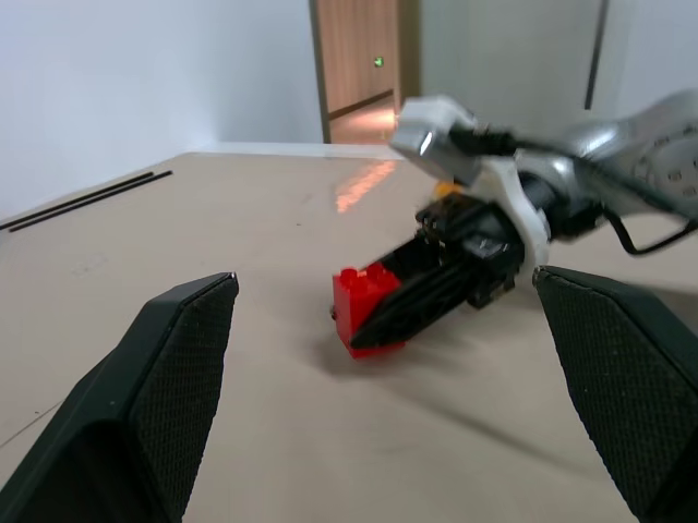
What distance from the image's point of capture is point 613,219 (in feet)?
0.812

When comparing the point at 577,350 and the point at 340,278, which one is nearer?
the point at 577,350

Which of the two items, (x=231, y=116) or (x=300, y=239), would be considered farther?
(x=231, y=116)

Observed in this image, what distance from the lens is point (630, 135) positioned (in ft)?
0.759

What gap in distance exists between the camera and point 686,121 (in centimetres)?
21.3

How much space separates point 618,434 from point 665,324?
2.0 centimetres

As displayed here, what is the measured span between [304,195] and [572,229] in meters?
0.334

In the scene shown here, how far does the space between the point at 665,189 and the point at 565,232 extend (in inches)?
2.08

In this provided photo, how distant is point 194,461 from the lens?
0.074m

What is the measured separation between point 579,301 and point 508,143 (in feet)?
0.453

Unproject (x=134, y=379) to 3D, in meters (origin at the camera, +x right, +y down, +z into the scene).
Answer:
(-0.030, 0.017, 0.060)

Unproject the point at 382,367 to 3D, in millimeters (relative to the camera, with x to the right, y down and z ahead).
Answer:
(18, 58, 235)

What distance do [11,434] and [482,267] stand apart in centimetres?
25.7

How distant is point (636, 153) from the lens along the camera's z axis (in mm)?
227

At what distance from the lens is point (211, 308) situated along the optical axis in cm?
8.5

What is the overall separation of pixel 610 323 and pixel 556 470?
0.422ft

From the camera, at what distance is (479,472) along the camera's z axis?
0.573 feet

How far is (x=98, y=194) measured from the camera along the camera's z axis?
607 mm

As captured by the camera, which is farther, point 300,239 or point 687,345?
point 300,239

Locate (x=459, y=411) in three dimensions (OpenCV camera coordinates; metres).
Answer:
(0.053, 0.072, 0.204)

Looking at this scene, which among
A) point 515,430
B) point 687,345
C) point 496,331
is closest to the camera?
point 687,345

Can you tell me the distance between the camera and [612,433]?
7.3 cm

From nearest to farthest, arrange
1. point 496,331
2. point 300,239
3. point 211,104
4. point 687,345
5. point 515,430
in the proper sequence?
1. point 687,345
2. point 515,430
3. point 496,331
4. point 300,239
5. point 211,104
